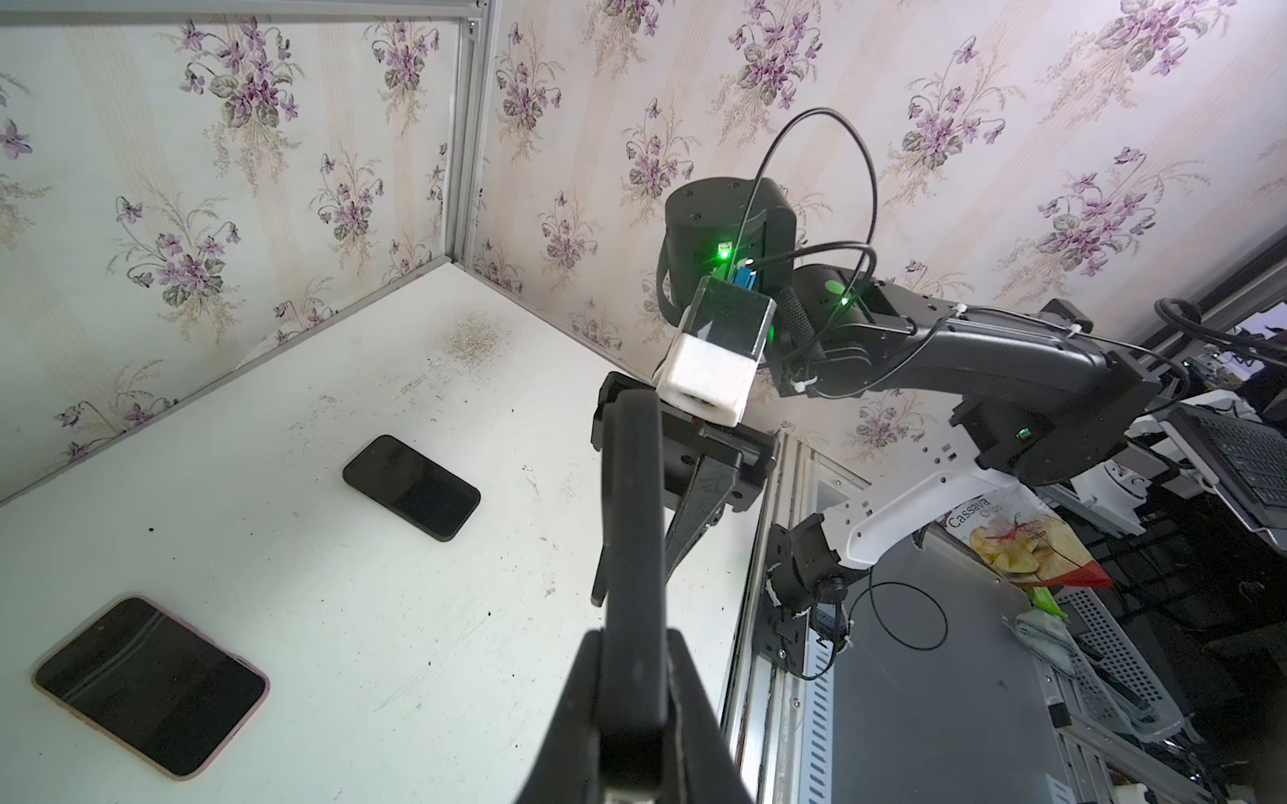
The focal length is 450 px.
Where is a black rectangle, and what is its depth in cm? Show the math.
Pixel: (391, 473)
Opposite edges: (359, 453), (466, 520)
Span in pixels = sqrt((466 - 359)^2 + (520 - 453)^2) = 126 px
Real span ≈ 15.1 cm
Depth = focal length * real span / span in pixels = 450 * 15.1 / 126 = 53.9 cm
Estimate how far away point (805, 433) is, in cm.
88.7
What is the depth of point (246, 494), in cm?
49.1
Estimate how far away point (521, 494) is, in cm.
60.9
